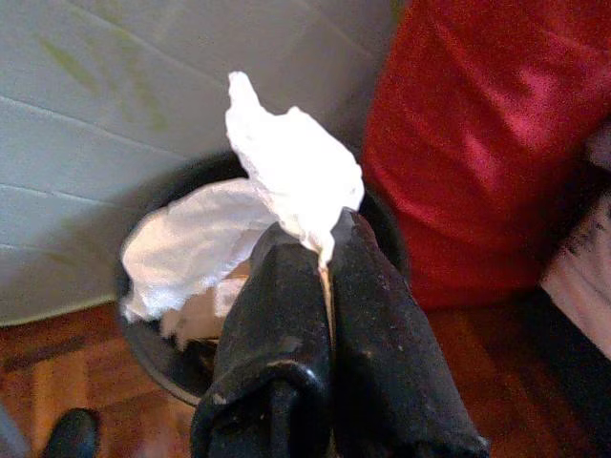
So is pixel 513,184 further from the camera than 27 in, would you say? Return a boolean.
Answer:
False
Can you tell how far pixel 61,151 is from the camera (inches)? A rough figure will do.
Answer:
15 in.
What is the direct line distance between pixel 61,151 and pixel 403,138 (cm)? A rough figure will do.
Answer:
33 cm.
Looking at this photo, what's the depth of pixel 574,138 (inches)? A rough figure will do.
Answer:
13 in.
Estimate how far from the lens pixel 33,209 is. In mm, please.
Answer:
426 mm.
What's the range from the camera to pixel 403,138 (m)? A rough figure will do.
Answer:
0.35 m.
